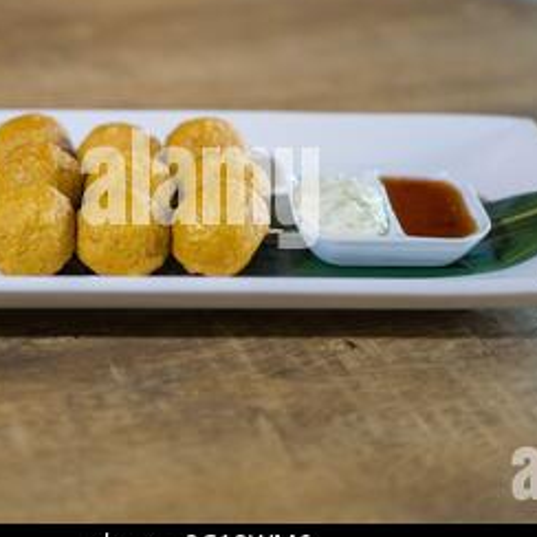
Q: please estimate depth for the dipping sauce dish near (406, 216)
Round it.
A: 68 cm.
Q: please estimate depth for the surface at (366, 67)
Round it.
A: 88 cm.
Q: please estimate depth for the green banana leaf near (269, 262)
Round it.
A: 66 cm.
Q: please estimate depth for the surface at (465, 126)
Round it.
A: 76 cm.
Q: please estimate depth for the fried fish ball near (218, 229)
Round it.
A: 63 cm.
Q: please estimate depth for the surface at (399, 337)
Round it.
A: 63 cm.
